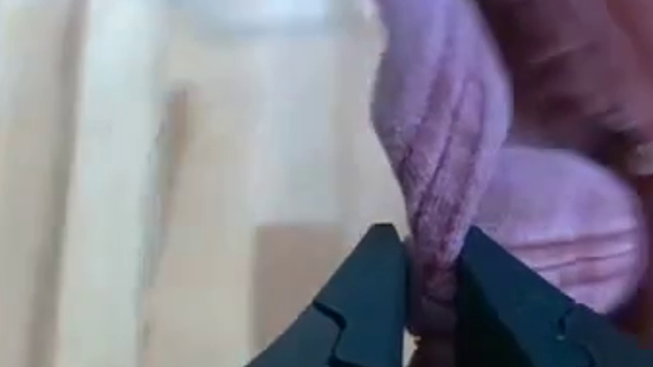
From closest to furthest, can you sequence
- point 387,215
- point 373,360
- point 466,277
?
1. point 373,360
2. point 466,277
3. point 387,215

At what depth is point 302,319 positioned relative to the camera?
72 mm

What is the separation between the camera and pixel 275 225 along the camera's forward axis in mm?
266

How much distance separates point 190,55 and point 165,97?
0.02 metres

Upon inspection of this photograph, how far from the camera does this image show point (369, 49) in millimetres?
267

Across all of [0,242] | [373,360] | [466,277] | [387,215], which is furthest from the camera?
[0,242]

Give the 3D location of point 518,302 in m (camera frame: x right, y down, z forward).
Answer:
(0.023, 0.014, 0.075)

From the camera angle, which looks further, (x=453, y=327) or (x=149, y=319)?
(x=149, y=319)

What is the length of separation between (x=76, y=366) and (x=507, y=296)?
0.25 meters

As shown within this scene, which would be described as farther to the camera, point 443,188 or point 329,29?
point 329,29

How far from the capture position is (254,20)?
0.934 ft

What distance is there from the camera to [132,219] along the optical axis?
0.28 metres

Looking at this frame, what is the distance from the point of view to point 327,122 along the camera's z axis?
0.27 meters

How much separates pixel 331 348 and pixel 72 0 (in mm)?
297

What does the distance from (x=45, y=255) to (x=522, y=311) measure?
0.27m

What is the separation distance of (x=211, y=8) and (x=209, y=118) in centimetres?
5.3

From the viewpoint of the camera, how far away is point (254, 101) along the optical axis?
0.911ft

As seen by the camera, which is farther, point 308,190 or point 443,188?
point 308,190

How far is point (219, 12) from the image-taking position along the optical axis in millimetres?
290

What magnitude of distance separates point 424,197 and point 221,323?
0.607 feet

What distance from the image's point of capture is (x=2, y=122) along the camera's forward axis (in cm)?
31.0

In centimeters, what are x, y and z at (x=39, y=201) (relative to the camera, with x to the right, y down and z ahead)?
(-13.1, 0.8, 29.7)

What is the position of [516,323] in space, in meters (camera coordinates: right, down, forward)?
(0.021, 0.016, 0.070)
